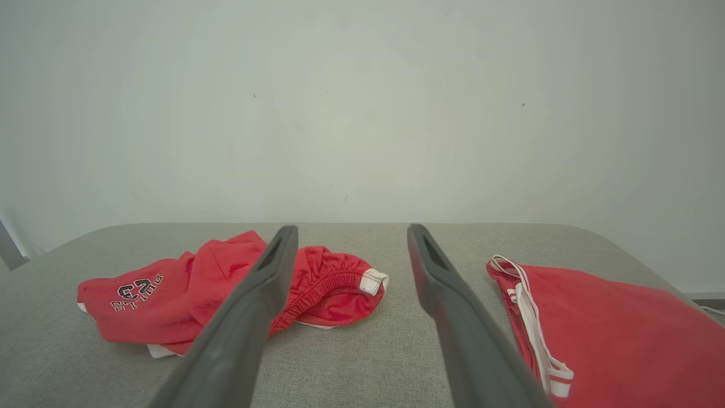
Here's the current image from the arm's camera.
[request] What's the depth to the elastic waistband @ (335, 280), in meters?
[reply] 0.274 m
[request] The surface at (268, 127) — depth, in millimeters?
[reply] 604 mm
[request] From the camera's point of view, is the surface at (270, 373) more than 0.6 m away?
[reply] no
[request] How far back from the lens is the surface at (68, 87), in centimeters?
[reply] 61.5 cm
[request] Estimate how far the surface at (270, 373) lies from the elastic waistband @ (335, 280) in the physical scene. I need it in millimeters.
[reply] 99 mm
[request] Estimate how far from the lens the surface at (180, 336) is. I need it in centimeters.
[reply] 24.2 cm
